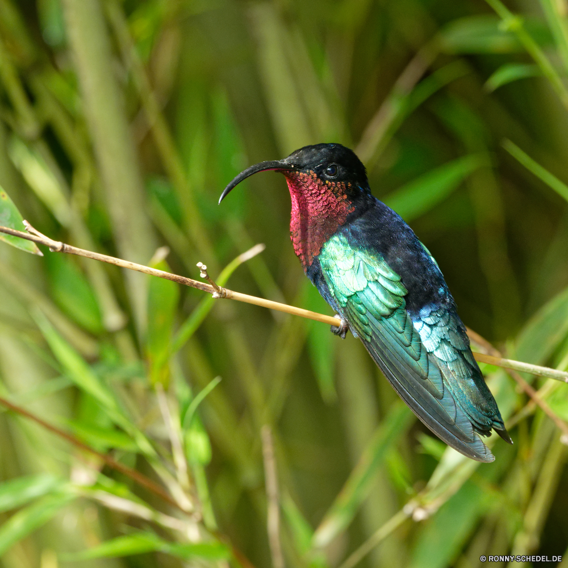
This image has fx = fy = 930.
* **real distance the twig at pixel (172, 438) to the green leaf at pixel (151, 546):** 1.1 inches
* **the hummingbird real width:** 1.3 inches
